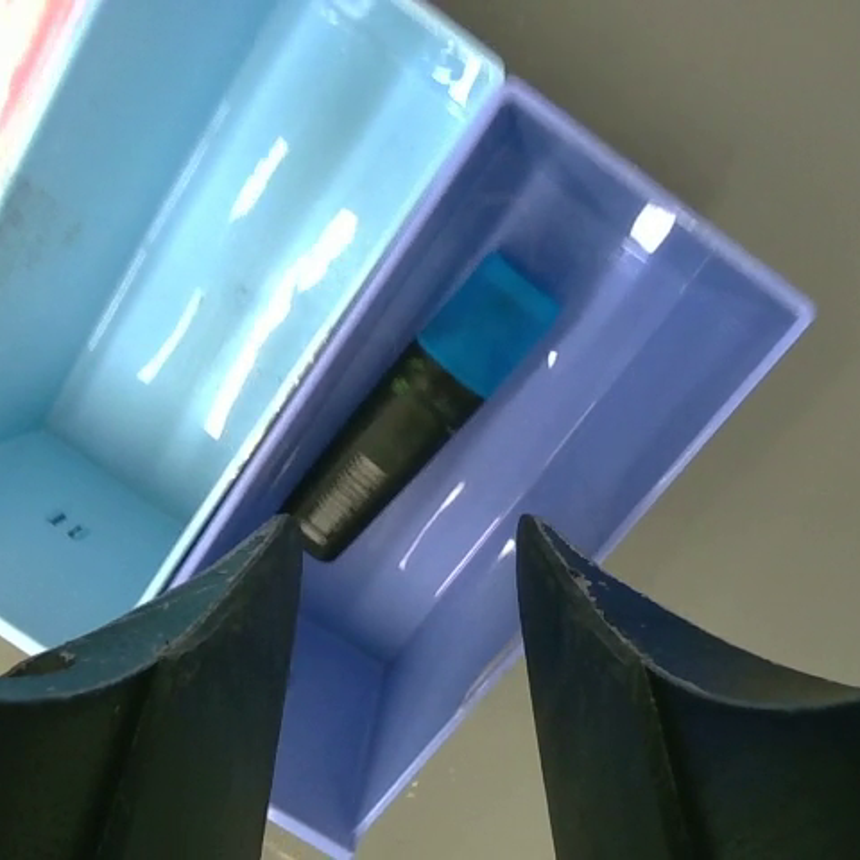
Estimate how far from the lens the blue-capped marker at (411, 421) is. In centimetres, please. -> Somewhere near 20.0cm.
Based on this wrist cam shot, is the light blue bin at (124, 359) left of where the TCP is now? -> yes
depth of the purple bin at (669, 432)
In centimetres, please. -> About 15.5cm.
Is the gripper going to be short of the light blue bin at (124, 359) even after moving 5cm in the direction it points? -> yes
